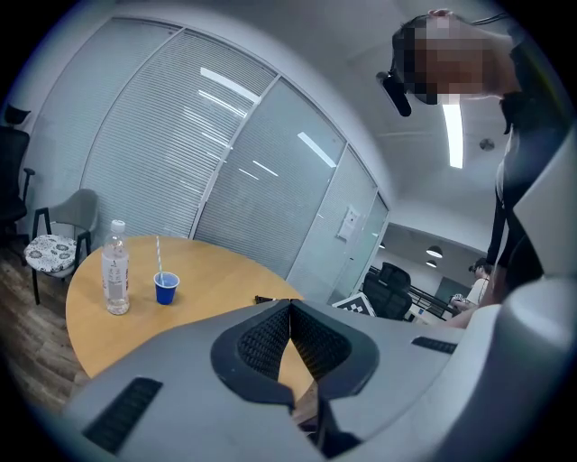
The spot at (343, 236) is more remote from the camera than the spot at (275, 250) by 0.54 metres.
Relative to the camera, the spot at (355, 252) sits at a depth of 2.25 metres.
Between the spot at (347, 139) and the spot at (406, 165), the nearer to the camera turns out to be the spot at (347, 139).
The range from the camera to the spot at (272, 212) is 1.27 metres.
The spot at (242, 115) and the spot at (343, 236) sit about 1.91 metres from each other.
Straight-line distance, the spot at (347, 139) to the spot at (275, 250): 1.63 metres.
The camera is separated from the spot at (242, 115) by 0.89 metres.
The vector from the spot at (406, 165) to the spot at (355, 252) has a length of 2.22 metres.
